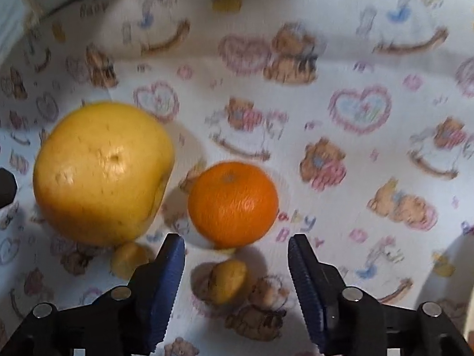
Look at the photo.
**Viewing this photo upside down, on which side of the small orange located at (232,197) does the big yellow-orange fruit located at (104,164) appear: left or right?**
right

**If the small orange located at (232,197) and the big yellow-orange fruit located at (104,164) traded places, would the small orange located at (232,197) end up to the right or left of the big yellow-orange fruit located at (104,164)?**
left

